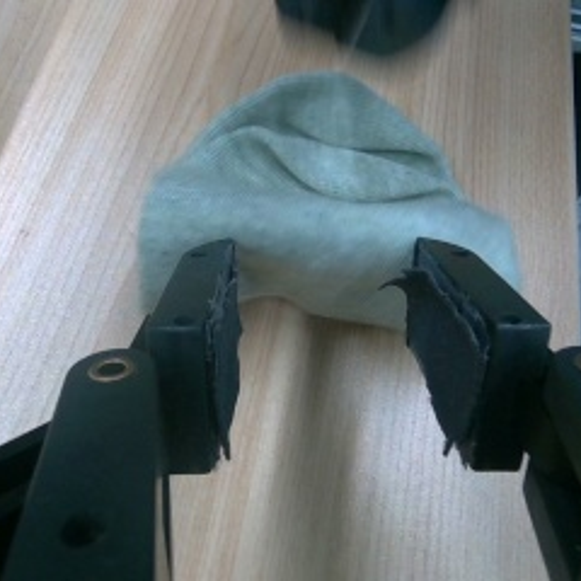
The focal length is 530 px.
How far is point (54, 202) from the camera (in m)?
0.154
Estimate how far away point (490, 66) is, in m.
0.179
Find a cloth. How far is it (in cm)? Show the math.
Pixel: (311, 175)
Opposite edges: (323, 315), (342, 76)
Apparent size = √((342 − 323)² + (315 − 76)²) = 240 px
True size ≈ 6.0 cm
Depth = focal length × true size / apparent size = 530 × 6.0 / 240 = 13.2 cm
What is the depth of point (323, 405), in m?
0.136
